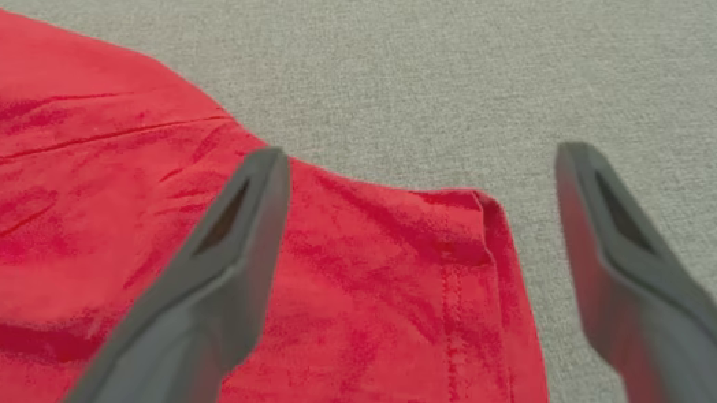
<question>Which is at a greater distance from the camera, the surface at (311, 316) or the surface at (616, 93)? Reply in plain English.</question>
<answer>Farther: the surface at (616, 93)</answer>
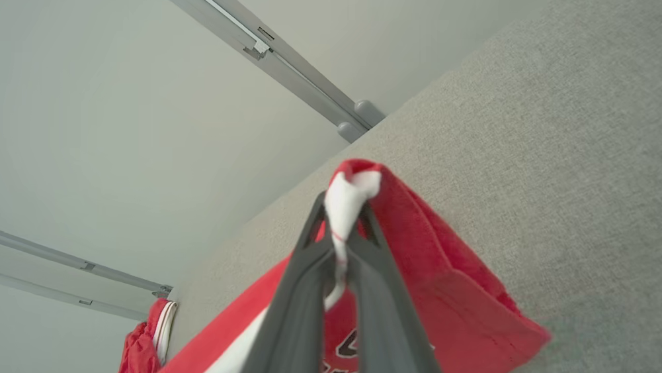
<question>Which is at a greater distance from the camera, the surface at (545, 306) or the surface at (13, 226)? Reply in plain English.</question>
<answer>Farther: the surface at (13, 226)</answer>
